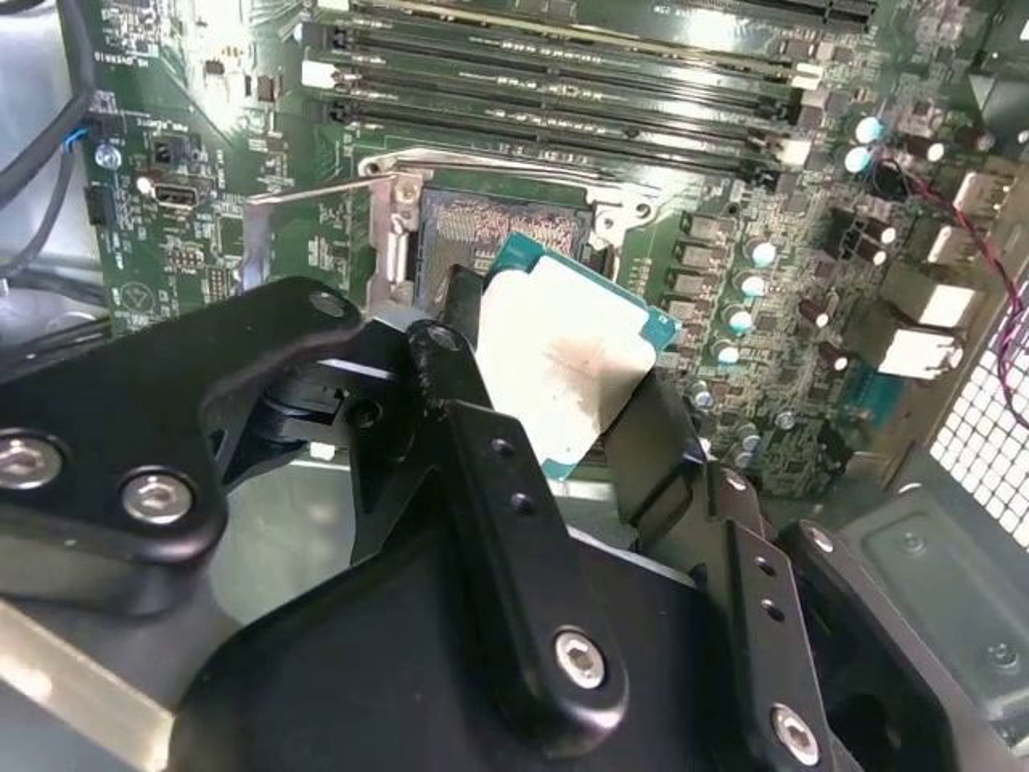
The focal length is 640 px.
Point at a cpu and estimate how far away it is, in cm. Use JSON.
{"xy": [563, 362], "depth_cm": 14.6}
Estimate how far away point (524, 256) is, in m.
0.135
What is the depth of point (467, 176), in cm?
21.7
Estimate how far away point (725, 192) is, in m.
0.223
